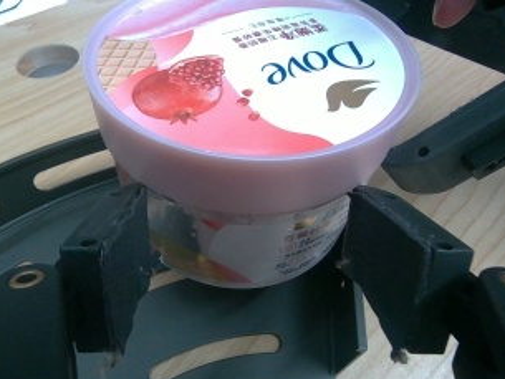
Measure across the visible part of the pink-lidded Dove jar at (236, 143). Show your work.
True size: about 6.6 cm
Edges: (106, 143), (391, 143)
Apparent size = 391 - 106 = 285 px
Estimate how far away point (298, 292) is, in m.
0.17
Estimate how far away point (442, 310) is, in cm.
6.8
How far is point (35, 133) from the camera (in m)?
0.24
